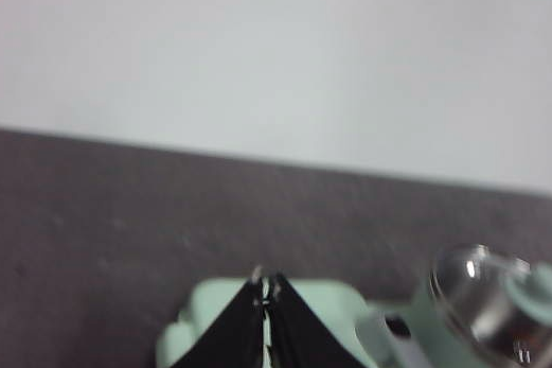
how much sideways and how much vertical for the gripper to target the lid at pixel (514, 310)
Give it in millimeters. No need to be exact. Return JSON. Count left and up as positive.
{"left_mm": -210, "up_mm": -181}
Forward distance along the tool axis, fingertips to the lid at pixel (514, 310)? Give it in millimeters. No need to be exact. Return JSON.
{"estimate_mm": 241}
